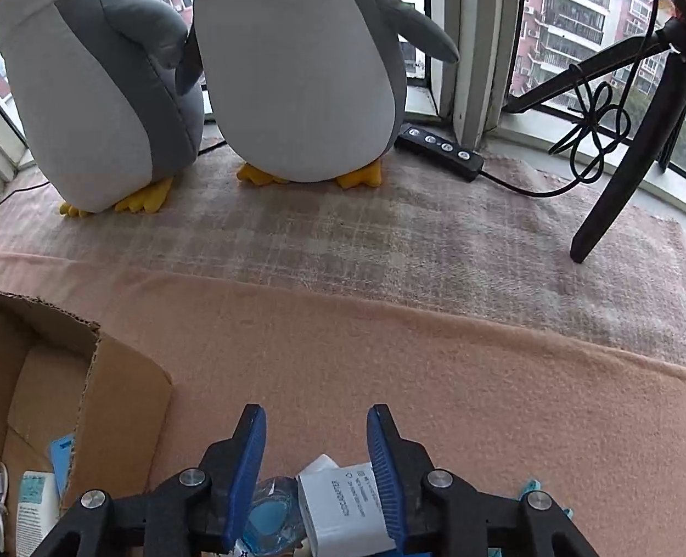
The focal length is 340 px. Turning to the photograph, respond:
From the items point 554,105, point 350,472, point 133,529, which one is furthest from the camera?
point 554,105

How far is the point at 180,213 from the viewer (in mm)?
236

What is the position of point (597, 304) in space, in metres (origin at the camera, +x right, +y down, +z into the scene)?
(0.162, 0.010, 0.171)

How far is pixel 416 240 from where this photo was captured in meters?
0.20

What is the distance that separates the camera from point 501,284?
18.3 centimetres

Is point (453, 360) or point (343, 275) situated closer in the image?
point (453, 360)

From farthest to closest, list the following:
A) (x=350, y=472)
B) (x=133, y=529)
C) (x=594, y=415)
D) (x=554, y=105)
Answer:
1. (x=554, y=105)
2. (x=594, y=415)
3. (x=350, y=472)
4. (x=133, y=529)

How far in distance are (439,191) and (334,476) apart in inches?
7.39

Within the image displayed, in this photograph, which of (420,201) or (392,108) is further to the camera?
(420,201)

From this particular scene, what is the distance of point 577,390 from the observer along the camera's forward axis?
0.473 feet

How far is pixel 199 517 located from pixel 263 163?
0.21 metres

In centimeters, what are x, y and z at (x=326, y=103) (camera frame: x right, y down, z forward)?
(-0.7, -9.9, 17.3)

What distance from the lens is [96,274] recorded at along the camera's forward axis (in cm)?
21.3

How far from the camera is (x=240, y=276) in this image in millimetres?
199

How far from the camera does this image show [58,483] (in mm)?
118

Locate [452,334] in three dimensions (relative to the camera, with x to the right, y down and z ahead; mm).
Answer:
(57, 27, 167)

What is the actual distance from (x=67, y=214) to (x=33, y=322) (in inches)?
6.62

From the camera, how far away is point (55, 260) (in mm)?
231

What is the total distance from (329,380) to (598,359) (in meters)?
0.15

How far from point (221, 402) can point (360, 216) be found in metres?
0.14

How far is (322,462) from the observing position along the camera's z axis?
134mm

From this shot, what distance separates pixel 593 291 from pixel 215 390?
236 millimetres
